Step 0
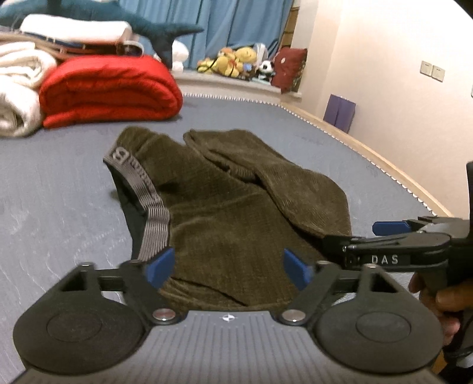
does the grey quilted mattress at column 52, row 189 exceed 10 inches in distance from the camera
yes
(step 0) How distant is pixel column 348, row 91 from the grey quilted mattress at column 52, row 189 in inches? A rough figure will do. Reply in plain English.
Measured in 3D, the distance from the grey quilted mattress at column 52, row 189 to pixel column 348, row 91 is 70 inches.
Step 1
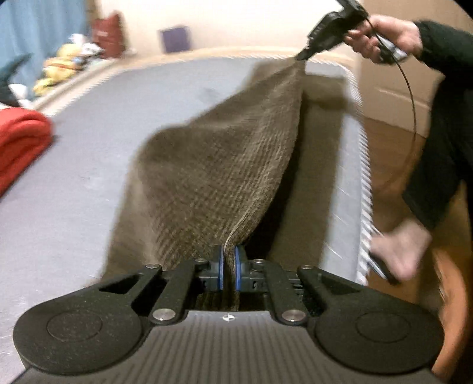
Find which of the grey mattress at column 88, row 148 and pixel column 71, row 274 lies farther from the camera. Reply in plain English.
Of the grey mattress at column 88, row 148 and pixel column 71, row 274, the one with the larger depth is the grey mattress at column 88, row 148.
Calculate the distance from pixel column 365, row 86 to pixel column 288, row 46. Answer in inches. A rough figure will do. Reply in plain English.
The distance of pixel column 365, row 86 from pixel column 288, row 46 is about 22 inches.
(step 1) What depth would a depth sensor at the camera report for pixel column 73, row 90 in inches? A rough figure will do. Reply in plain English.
Along the camera's viewing axis, pixel column 73, row 90 is 40 inches out.
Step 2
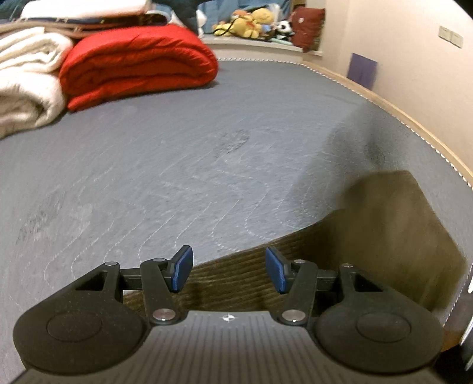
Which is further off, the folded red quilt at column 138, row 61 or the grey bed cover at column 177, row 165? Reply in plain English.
Seen from the camera, of the folded red quilt at column 138, row 61 and the grey bed cover at column 177, row 165 the further one is the folded red quilt.
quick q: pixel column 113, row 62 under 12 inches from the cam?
no
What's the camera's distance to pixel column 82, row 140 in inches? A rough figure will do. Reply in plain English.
The distance from the camera to pixel column 82, row 140 is 18 inches.
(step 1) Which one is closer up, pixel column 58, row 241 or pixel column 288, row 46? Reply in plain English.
Of pixel column 58, row 241 and pixel column 288, row 46, the one in front from the camera's view is pixel column 58, row 241.
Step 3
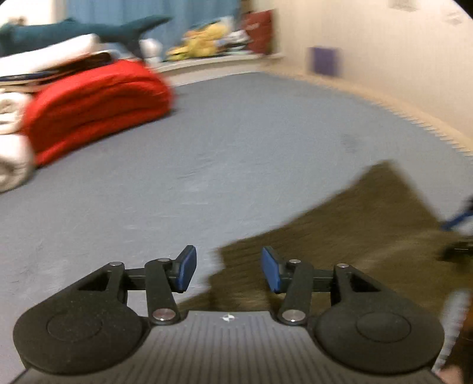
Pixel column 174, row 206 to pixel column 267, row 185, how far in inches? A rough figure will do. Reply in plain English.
Between pixel column 174, row 206 and pixel column 267, row 185, the distance is 7 inches.
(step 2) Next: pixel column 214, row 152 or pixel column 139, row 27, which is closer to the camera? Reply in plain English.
Pixel column 214, row 152 and pixel column 139, row 27 differ in depth, and the closer of them is pixel column 214, row 152.
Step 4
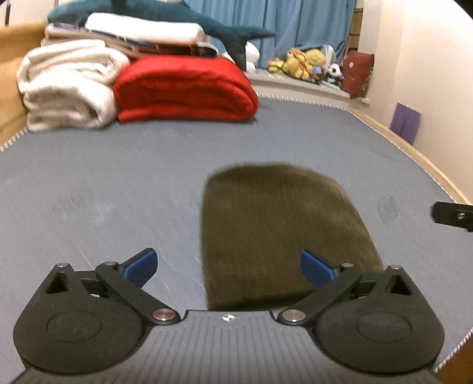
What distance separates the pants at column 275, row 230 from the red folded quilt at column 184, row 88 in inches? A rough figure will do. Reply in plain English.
The straight-line distance between the pants at column 275, row 230 and the red folded quilt at column 184, row 88 is 26 inches.
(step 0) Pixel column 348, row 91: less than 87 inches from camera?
yes
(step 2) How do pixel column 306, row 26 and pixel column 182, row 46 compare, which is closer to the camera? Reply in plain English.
Of pixel column 306, row 26 and pixel column 182, row 46, the lower depth value goes to pixel column 182, row 46.
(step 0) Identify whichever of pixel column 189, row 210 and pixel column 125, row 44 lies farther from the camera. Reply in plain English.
Given pixel column 189, row 210 and pixel column 125, row 44, the farther one from the lens is pixel column 125, row 44.
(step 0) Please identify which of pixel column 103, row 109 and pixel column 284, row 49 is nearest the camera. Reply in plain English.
Of pixel column 103, row 109 and pixel column 284, row 49, the one in front from the camera's view is pixel column 103, row 109.
